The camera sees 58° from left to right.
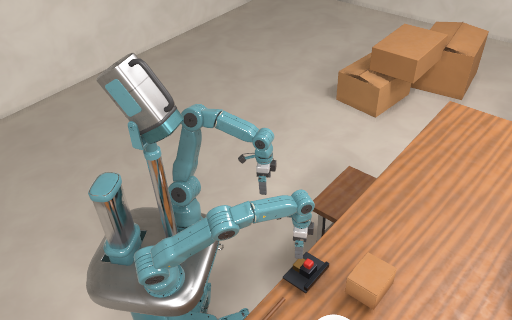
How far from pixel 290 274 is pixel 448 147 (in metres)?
1.251

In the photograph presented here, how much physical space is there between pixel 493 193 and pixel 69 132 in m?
3.460

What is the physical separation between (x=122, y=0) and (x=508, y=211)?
13.893 feet

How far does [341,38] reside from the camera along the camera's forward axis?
5.413 m

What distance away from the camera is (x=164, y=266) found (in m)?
1.549

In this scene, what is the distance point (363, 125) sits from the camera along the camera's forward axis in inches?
159.84

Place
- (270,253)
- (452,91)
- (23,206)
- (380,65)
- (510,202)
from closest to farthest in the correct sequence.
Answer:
(510,202) < (270,253) < (23,206) < (380,65) < (452,91)

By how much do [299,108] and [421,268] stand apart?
2.569m

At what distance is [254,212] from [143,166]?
244.4cm

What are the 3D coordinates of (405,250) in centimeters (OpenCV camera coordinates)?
(65.5, 39.7, 201.3)

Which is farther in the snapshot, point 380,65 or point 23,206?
point 380,65

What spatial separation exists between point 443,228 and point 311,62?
3210 millimetres

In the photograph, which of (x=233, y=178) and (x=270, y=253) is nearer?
(x=270, y=253)

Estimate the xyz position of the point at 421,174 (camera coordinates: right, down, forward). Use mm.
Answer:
(860, 75, 2386)

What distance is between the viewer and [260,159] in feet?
5.755

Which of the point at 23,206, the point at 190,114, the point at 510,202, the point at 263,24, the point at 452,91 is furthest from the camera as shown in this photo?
the point at 263,24

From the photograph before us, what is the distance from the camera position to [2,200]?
350.7cm

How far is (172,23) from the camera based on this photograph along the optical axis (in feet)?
18.127

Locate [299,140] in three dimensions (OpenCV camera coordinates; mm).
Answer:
(372, -167, 3931)

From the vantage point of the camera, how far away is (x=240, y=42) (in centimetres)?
544.2

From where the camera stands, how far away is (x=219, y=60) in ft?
16.779

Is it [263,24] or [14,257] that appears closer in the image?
[14,257]

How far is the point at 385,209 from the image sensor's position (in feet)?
7.238
